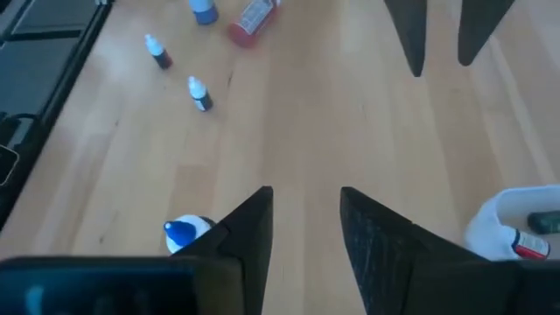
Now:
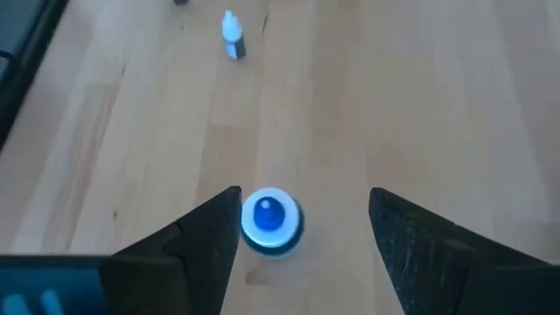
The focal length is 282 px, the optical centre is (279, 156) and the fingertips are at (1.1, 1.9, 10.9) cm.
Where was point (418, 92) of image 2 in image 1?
[351, 133]
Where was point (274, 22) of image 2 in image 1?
[237, 81]
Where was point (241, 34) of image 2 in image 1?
[205, 92]
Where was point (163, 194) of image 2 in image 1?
[139, 222]
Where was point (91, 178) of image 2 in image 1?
[86, 210]
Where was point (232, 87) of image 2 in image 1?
[200, 134]
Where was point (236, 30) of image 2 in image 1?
[200, 89]
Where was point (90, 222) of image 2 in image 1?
[82, 246]
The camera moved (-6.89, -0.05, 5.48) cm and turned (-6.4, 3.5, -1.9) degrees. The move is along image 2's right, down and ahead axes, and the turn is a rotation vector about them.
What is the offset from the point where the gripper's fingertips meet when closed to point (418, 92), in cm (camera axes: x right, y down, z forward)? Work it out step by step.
Same point in image 1: (351, 133)
Lens distortion: small
Corrected for the turn = (351, 133) rotated by (6.4, -3.5, 1.9) degrees = (335, 104)
Shift in x = 335 - 418 = -83 px
Pixels from centre = 335 - 279 = 56 px
Depth = (focal length · move right - pixels from centre · move ahead) / shift = (282 · (-6.89) - 56 · 5.48) / (-83) = (-1942.98 - 306.88) / (-83) = -2249.86 / (-83) = 27.1 cm
Right of the camera ≈ 13.5 cm
Down from the camera ≈ -6.2 cm
Offset = (right, down, depth) - fingertips = (13.5, -6.2, 27.1) - (1.1, 1.9, 10.9) = (12.4, -8.1, 16.2) cm
Between the fingers? no
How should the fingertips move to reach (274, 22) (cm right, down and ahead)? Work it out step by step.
Same point in image 1: (237, 81)
Lens distortion: small
Corrected for the turn = (237, 81) rotated by (6.4, -3.5, 1.9) degrees = (220, 43)
Shift in x = 220 - 274 = -54 px
Pixels from centre = 220 - 279 = -59 px
Depth = (focal length · move right - pixels from centre · move ahead) / shift = (282 · (-6.89) - (-59) · 5.48) / (-54) = (-1942.98 - (-323.32)) / (-54) = -1619.66 / (-54) = 30.0 cm
Right of the camera = (x - centre x) · depth / focal length = (274 - 279) · 30.0 / 282 = -0.5 cm
Down from the camera = (y - centre y) · depth / focal length = (22 - 156) · 30.0 / 282 = -14.3 cm
Offset = (right, down, depth) - fingertips = (-0.5, -14.3, 30.0) - (1.1, 1.9, 10.9) = (-1.6, -16.2, 19.1) cm
Between the fingers? no
